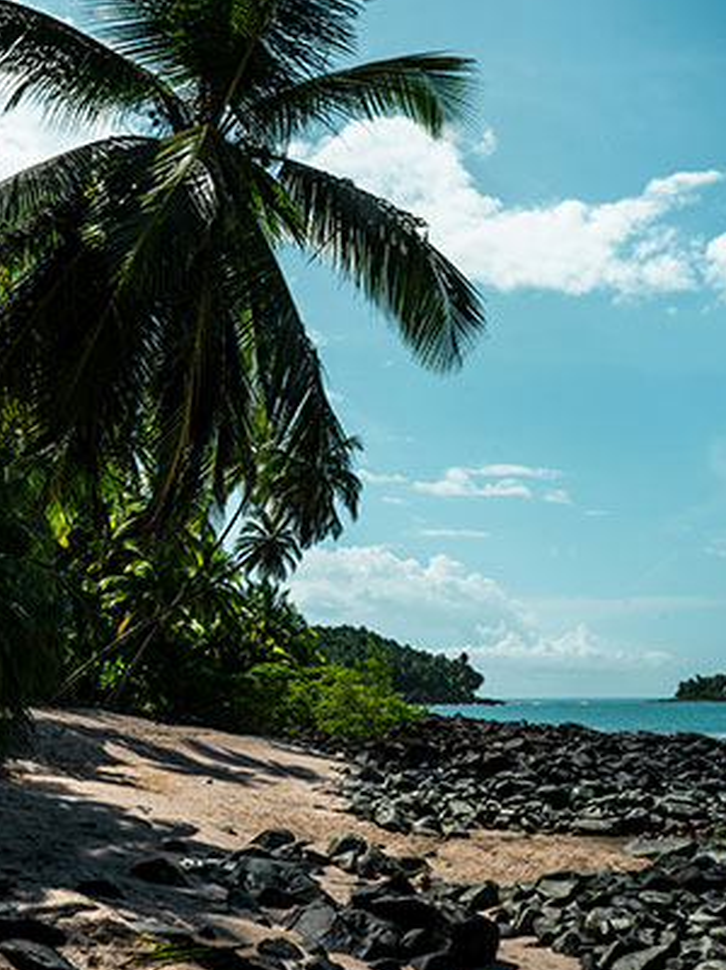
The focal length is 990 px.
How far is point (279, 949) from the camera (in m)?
6.793
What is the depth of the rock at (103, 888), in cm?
705.5
